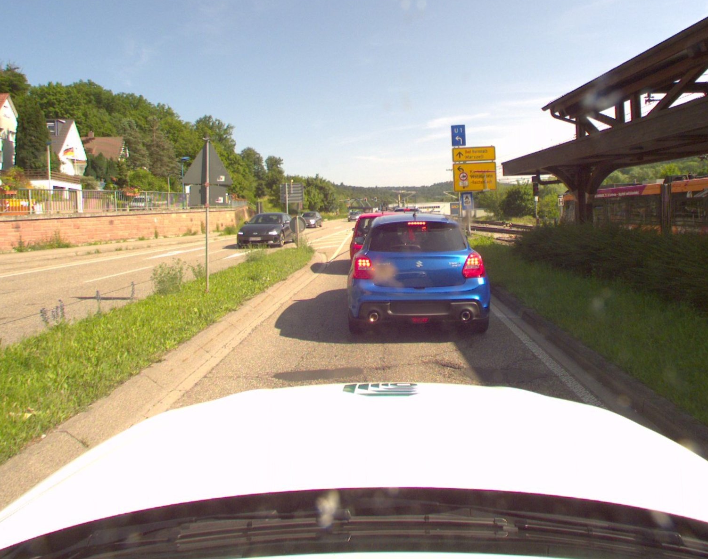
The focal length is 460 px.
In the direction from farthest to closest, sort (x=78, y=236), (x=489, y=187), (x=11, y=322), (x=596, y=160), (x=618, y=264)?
(x=78, y=236) > (x=489, y=187) > (x=596, y=160) > (x=618, y=264) > (x=11, y=322)

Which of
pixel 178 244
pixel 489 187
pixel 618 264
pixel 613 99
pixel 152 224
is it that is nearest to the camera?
pixel 618 264

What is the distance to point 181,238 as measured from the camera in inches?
1013

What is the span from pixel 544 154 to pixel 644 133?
12.8ft

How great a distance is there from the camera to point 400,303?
214 inches

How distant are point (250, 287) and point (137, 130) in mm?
76130

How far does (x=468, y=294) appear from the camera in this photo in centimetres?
536

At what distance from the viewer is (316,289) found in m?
9.13

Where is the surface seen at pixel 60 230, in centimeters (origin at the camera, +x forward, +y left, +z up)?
(1959, 1219, 213)

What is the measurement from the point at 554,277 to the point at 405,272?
413 centimetres

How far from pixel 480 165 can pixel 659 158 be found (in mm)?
8043

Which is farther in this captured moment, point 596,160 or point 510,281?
point 596,160

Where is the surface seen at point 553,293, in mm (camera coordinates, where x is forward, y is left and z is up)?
(6748, -2969, -191)

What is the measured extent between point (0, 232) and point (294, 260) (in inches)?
486

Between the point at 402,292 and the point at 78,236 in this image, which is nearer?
the point at 402,292

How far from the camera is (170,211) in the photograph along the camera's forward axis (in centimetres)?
2692

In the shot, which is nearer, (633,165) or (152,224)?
(633,165)

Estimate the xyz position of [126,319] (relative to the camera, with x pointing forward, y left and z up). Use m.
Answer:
(5.99, 2.82, -0.46)

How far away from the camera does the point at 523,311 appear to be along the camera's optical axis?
21.0 ft

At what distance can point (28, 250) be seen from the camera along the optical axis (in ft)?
59.3

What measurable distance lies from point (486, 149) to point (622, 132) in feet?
35.7

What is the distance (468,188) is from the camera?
18.7 metres

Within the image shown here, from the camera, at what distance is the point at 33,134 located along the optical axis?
168 ft
